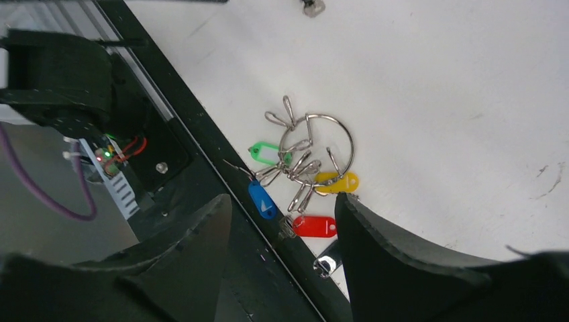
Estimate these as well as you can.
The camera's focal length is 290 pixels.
the blue-capped key at <266, 204> left-right offset from the gripper axis: Left 2.0 cm.
forward gap from the fingertips along the approach axis to the blue-capped key at <266, 204>: 9.3 cm.
